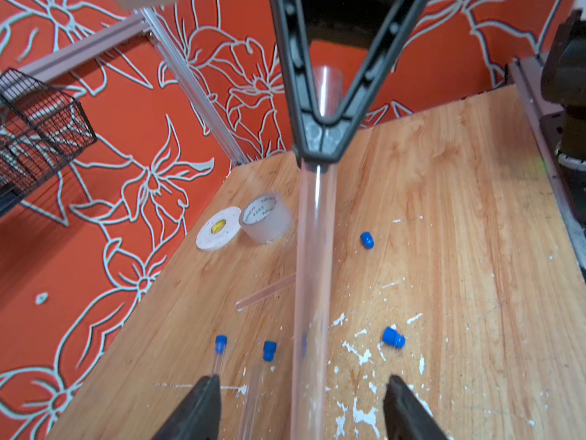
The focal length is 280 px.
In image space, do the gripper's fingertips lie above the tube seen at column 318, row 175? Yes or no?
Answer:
No.
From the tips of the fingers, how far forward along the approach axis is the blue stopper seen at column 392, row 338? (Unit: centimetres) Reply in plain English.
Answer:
The approach-axis offset between the TCP and the blue stopper seen at column 392, row 338 is 15.0 cm.
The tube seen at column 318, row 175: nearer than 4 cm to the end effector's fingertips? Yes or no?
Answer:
No
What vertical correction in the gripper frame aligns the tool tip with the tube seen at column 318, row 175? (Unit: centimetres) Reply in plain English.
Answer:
The up/down offset of the tube seen at column 318, row 175 from the tool axis, in the gripper frame, is 6.1 cm up.
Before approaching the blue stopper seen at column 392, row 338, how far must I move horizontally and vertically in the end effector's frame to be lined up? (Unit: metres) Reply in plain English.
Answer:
The sideways and vertical offset from the gripper's axis to the blue stopper seen at column 392, row 338 is 0.094 m to the right and 0.134 m down.
